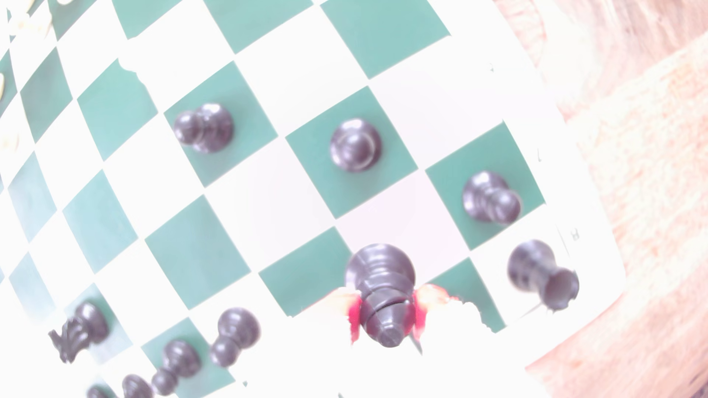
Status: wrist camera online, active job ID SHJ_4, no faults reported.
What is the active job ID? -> SHJ_4
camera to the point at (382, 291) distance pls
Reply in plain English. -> Depth: 112 millimeters.
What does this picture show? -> It shows a very bright overhead view of a green and white chessboard with dark chess pieces on it, one of them between the gripper's fingers.
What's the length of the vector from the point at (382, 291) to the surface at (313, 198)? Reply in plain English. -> About 63 millimeters apart.
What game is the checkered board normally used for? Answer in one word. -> Chess
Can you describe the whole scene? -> A chessboard with green and white squares sits on a wooden surface, and the image is heavily overexposed. Several dark pieces stand on the board, and a few pale ones are barely visible at the upper left. A taller dark piece is between the reddish tips of a gripper near the bottom.
